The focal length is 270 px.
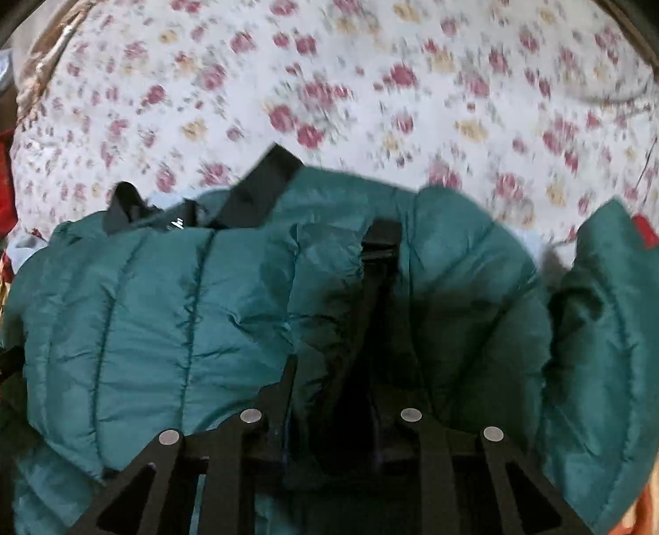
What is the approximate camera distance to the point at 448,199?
0.15 m

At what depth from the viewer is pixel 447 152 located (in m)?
0.20

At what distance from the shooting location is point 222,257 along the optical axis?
0.454ft

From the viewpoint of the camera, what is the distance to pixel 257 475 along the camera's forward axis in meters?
0.06

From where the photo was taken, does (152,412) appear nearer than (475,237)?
Yes

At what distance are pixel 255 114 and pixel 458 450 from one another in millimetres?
269

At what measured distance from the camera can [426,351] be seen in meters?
0.11

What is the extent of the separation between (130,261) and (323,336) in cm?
13.5

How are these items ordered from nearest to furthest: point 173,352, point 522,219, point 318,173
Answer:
1. point 173,352
2. point 318,173
3. point 522,219

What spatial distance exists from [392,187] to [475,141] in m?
0.11

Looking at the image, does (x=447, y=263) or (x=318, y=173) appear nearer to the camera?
(x=447, y=263)

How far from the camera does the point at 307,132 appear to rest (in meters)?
0.21

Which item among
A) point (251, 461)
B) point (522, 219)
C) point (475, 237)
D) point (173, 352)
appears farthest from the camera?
point (522, 219)

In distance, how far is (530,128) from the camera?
191mm

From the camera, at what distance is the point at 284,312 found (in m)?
0.12

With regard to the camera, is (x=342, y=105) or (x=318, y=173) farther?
(x=342, y=105)

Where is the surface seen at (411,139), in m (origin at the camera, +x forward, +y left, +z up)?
(0.206, -0.069, 0.110)

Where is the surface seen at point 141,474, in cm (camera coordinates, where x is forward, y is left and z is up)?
(4.1, 4.8, -5.1)

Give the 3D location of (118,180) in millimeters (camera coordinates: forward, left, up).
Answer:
(245, 253, 114)

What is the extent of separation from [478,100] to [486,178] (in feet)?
0.28

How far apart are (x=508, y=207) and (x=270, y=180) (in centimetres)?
19.8

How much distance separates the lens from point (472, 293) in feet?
0.38
